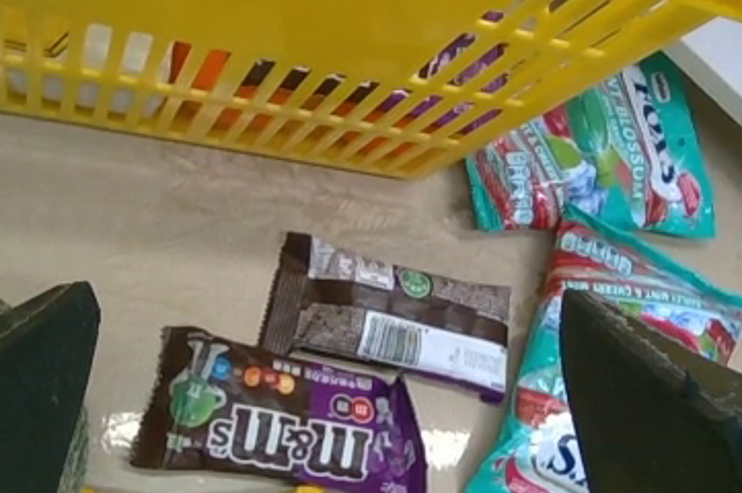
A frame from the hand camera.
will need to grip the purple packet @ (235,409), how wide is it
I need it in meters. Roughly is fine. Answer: Around 0.05m.
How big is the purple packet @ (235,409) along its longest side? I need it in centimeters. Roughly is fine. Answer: Around 12cm.
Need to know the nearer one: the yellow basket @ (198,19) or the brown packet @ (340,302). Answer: The yellow basket.
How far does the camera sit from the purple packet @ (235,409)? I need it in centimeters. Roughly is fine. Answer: Around 34cm.
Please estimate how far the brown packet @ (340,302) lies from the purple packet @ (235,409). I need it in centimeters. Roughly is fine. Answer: Around 7cm.
